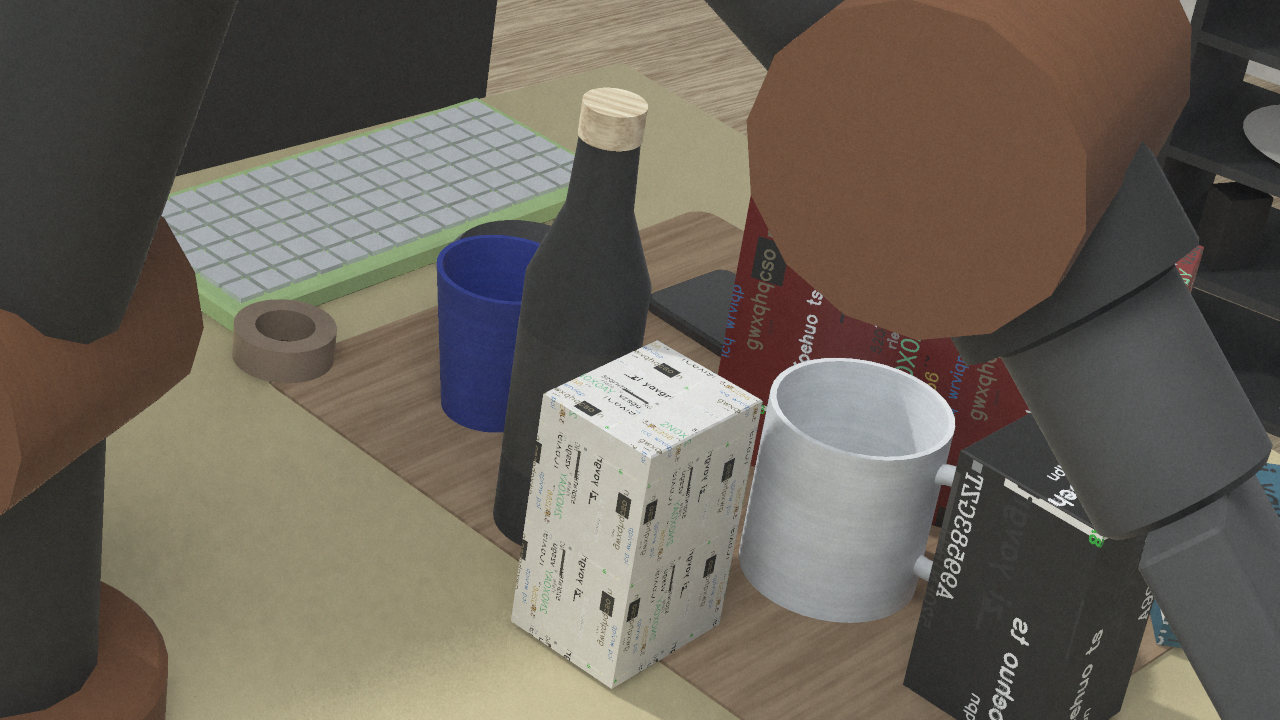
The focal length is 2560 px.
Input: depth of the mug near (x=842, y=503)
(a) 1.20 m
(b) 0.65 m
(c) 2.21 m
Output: (a)
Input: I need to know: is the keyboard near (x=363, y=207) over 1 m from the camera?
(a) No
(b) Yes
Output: (b)
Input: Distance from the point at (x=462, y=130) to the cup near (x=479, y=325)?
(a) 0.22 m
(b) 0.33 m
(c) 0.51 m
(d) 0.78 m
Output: (b)
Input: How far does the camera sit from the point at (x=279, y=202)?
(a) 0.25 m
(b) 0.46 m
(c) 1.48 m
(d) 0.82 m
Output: (c)
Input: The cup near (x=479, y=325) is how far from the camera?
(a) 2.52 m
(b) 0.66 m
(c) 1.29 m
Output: (c)
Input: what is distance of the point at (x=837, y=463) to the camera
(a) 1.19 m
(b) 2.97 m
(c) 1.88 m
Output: (a)
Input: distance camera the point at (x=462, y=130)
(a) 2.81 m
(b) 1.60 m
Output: (b)
